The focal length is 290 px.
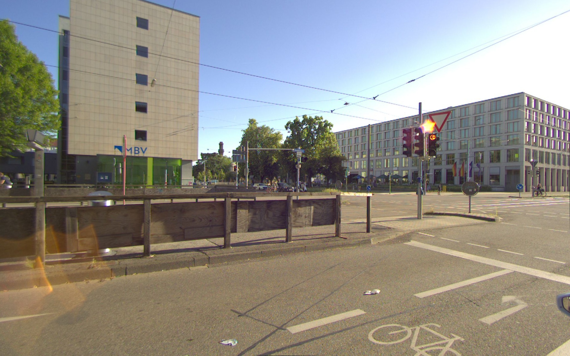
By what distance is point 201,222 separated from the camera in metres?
5.56

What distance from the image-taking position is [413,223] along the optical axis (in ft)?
31.8

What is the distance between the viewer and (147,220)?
504cm

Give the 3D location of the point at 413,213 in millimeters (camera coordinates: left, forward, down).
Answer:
(-5503, 12712, 1408)

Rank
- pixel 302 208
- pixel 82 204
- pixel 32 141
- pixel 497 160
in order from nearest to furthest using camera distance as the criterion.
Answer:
pixel 82 204
pixel 302 208
pixel 32 141
pixel 497 160

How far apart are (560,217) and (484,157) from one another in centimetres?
7551

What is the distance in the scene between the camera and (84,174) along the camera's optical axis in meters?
33.1

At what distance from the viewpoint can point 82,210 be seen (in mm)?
4607

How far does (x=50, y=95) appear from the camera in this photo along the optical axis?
2839cm

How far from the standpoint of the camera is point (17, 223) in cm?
424

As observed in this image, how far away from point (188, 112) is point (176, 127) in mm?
2631

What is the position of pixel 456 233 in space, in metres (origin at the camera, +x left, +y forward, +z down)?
(-4.88, 8.41, 1.46)

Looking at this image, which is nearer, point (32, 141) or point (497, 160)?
point (32, 141)

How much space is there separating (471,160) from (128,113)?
269 ft

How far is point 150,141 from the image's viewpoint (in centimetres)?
3627

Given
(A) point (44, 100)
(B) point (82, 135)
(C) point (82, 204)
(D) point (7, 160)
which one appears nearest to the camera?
(C) point (82, 204)

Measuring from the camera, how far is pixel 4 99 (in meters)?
22.6

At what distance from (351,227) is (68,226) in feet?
21.7

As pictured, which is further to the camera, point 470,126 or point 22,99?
point 470,126

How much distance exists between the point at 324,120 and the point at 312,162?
12008 mm

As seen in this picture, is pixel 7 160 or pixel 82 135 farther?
pixel 7 160

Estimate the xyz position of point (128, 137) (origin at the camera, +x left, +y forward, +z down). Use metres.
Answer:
(19.05, 35.06, -4.90)

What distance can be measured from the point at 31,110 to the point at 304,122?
167 ft
